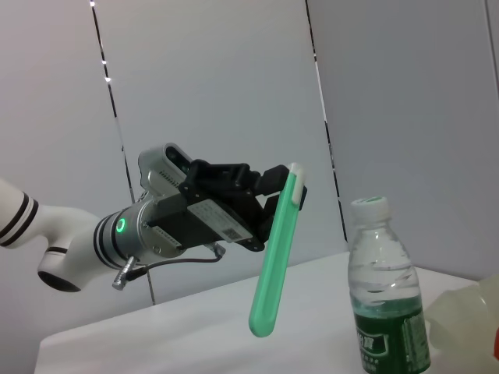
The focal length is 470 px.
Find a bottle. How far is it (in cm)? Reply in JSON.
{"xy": [385, 292], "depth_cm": 39.3}
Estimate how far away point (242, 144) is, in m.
0.910
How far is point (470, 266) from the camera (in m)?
0.690
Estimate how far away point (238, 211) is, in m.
0.403
